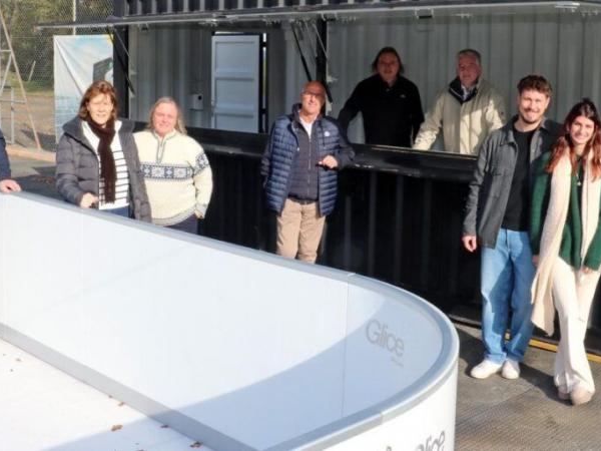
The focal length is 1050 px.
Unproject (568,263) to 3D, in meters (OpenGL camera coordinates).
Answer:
(1.49, -0.21, -5.90)

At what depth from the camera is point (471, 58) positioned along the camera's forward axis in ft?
24.5

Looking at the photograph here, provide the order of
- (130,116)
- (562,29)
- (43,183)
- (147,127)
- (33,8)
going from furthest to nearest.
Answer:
1. (33,8)
2. (43,183)
3. (130,116)
4. (562,29)
5. (147,127)

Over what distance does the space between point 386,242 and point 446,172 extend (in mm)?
905

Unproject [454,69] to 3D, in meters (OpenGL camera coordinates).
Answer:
(1.37, 1.39, -9.41)

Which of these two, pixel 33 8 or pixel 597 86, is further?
pixel 33 8

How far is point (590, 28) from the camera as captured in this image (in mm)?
8261

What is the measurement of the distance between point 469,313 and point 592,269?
70.9 inches

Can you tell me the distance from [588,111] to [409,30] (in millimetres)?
4186

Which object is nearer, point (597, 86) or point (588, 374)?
point (588, 374)

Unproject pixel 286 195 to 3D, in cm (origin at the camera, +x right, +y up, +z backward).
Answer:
(-10, 21, -745)

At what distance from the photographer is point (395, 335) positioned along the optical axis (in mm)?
4203

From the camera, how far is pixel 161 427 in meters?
6.03

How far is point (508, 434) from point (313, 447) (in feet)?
9.91

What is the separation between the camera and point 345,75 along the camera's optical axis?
10.2 metres

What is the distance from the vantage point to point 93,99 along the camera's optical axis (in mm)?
6739

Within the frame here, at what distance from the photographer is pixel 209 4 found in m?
10.1

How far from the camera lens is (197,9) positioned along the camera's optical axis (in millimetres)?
10210

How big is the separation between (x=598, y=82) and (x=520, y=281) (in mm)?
2634

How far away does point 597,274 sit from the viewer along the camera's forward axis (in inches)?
233

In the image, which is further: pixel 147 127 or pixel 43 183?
pixel 43 183

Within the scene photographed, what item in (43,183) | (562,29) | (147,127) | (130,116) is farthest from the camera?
(43,183)

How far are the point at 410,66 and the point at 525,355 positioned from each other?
146 inches
